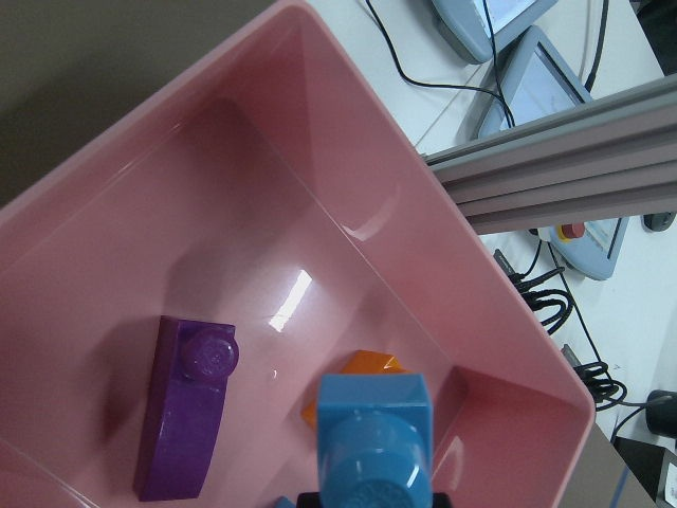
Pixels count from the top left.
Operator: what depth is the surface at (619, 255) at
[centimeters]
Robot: 77.0 centimeters
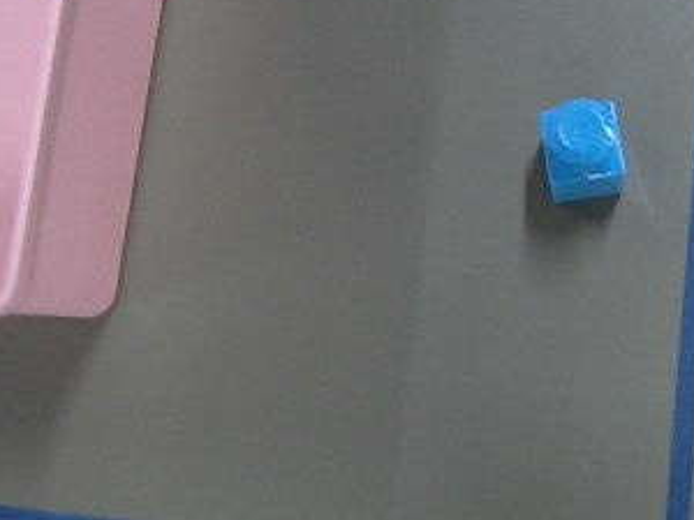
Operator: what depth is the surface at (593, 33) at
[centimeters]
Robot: 46.9 centimeters
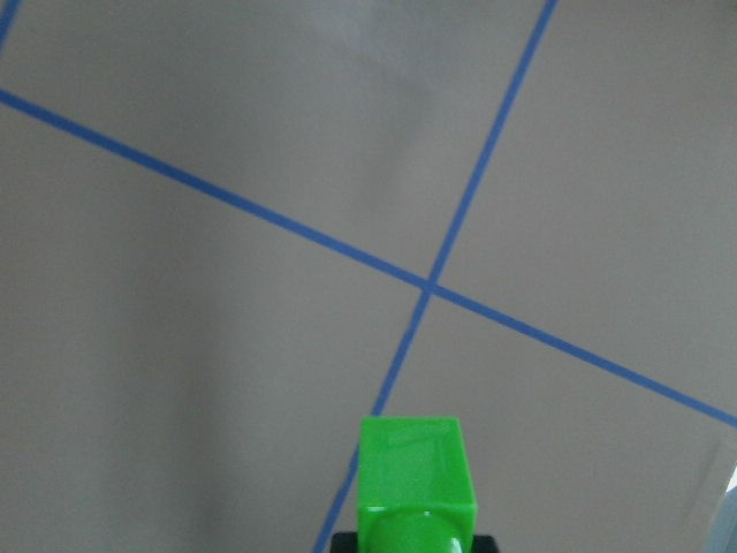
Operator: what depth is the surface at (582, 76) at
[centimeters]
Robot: 50.7 centimeters
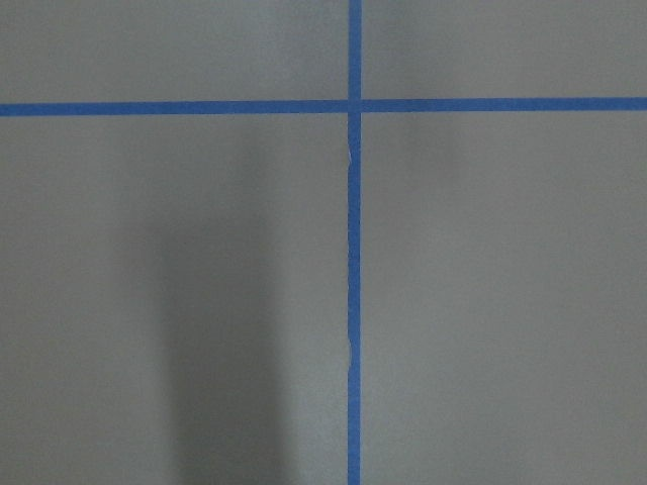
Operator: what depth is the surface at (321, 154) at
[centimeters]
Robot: 36.1 centimeters
